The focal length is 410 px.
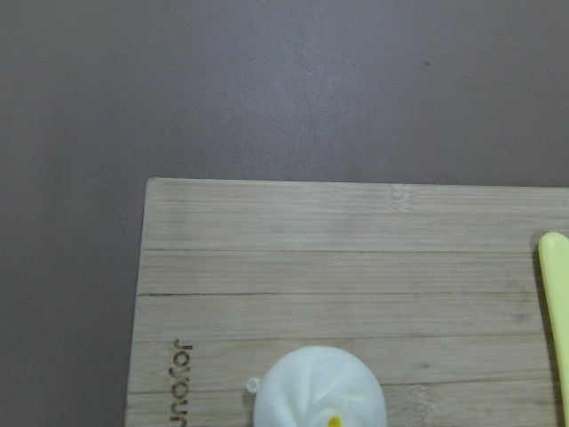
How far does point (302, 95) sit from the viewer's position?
0.27 m

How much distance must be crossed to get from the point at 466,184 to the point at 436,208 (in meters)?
0.04

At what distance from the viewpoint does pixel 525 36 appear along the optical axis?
0.32m

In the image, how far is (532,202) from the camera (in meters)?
0.25

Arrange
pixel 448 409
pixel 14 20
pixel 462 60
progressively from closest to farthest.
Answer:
pixel 448 409
pixel 14 20
pixel 462 60

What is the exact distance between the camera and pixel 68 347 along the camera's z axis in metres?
0.21

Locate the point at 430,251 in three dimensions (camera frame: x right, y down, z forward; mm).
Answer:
(82, 22, 232)

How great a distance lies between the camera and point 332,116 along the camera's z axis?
0.890 feet

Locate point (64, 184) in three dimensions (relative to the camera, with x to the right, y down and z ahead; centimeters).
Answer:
(-12.6, -1.6, 23.3)

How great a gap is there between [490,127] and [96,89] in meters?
0.26

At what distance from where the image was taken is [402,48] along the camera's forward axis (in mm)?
297

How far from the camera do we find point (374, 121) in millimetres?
274

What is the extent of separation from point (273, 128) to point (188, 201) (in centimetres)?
7.6

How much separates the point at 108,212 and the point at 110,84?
3.33 inches

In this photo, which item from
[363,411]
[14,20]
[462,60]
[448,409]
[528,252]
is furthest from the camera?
[462,60]

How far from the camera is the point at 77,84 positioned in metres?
0.25

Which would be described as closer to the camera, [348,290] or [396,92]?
[348,290]

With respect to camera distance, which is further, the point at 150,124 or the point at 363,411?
the point at 150,124

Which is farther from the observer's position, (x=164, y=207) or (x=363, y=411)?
(x=164, y=207)

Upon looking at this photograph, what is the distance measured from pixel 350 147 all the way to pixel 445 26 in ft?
0.44

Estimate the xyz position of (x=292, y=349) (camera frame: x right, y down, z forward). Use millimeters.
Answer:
(4, 69, 206)

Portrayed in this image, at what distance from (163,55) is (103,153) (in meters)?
0.08

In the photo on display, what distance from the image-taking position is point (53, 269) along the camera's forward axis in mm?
218
